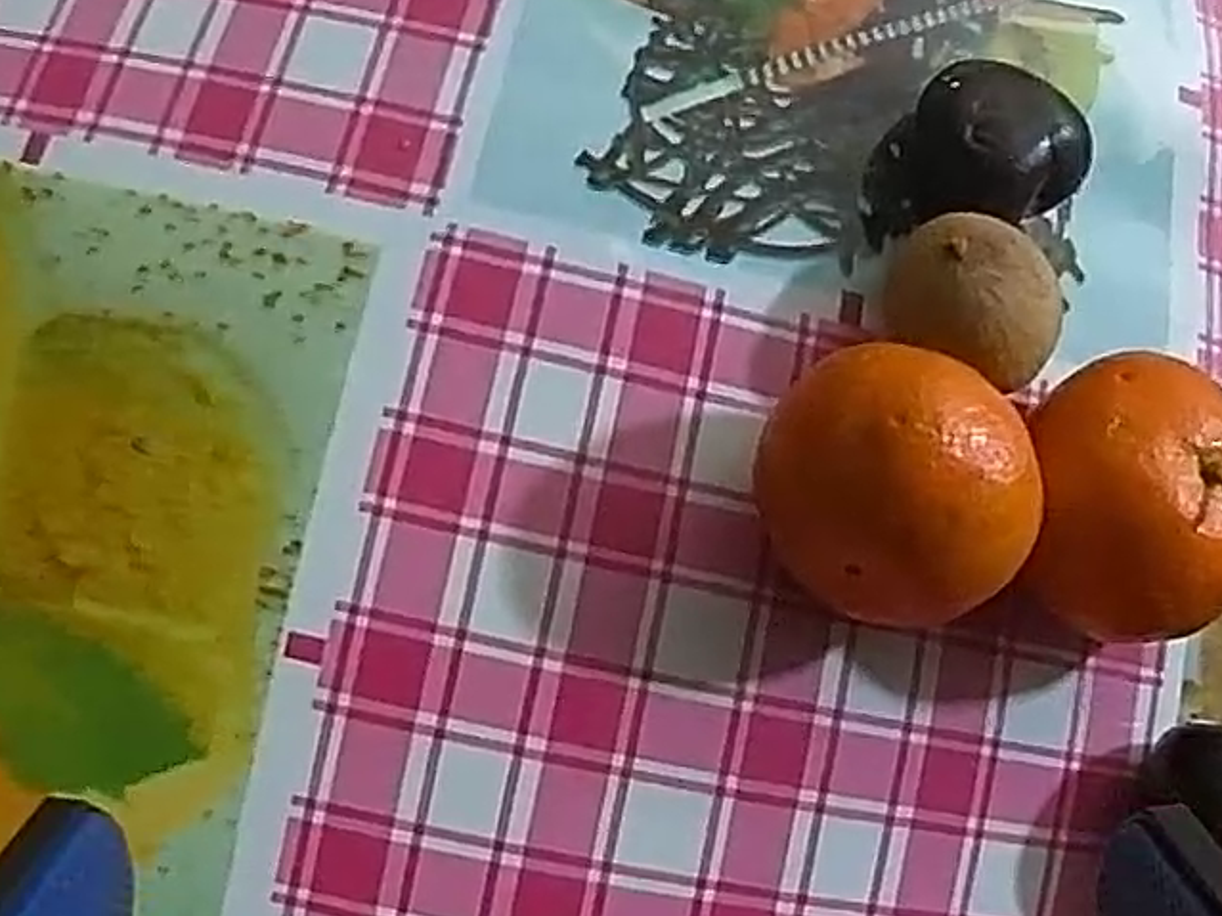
Suppose the image is mirrored across its vertical midline. Is the small brown fruit near (974, 287) then left or right of centre?
left
Tearing strips off a print of this image starting at its top, which of the orange near (899, 494) or the small brown fruit near (974, 287) is torn away first?
the small brown fruit
Gust hitting the small brown fruit near (974, 287) on its centre-facing side: would it move left or right in the photo?
right
